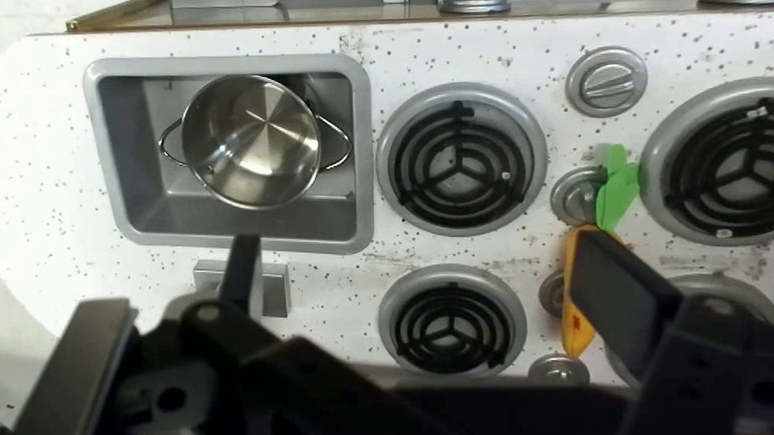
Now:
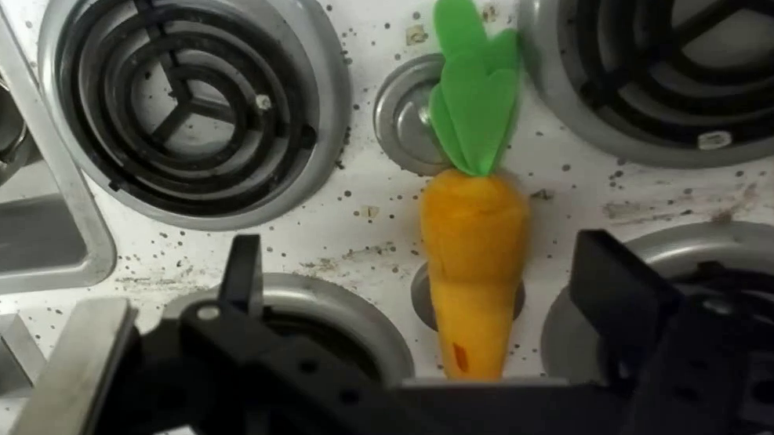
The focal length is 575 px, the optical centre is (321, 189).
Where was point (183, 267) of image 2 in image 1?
[409, 253]
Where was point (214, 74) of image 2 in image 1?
[483, 157]
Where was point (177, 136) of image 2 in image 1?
[444, 182]
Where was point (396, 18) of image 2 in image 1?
[580, 147]
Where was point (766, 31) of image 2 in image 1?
[755, 188]
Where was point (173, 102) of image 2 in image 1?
[449, 165]
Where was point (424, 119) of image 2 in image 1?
[587, 198]
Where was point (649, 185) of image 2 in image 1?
[686, 250]
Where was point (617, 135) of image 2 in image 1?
[678, 223]
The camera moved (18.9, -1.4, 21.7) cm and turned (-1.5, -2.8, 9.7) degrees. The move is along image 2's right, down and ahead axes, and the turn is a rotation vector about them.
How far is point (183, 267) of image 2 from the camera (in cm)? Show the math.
Match in image 1: (409, 253)
Lens distortion: small
Without the rotation = (409, 253) rotated by (1.5, 2.8, -9.7) degrees = (446, 220)
Shift in x = 446 - 183 = 263 px
Pixels from centre = 446 - 321 = 125 px
Depth = (focal length · move right - pixels from centre · move ahead) / shift = (575 · 18.9 - 125 · 21.7) / 263 = (10867.5 - 2712.5) / 263 = 8155 / 263 = 31.0 cm
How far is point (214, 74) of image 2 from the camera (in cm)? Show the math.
Match in image 1: (483, 157)
Lens distortion: small
Without the rotation = (483, 157) rotated by (1.5, 2.8, -9.7) degrees = (505, 112)
Shift in x = 505 - 214 = 291 px
Pixels from centre = 505 - 321 = 184 px
Depth = (focal length · move right - pixels from centre · move ahead) / shift = (575 · 18.9 - 184 · 21.7) / 291 = (10867.5 - 3992.8) / 291 = 6874.7 / 291 = 23.6 cm
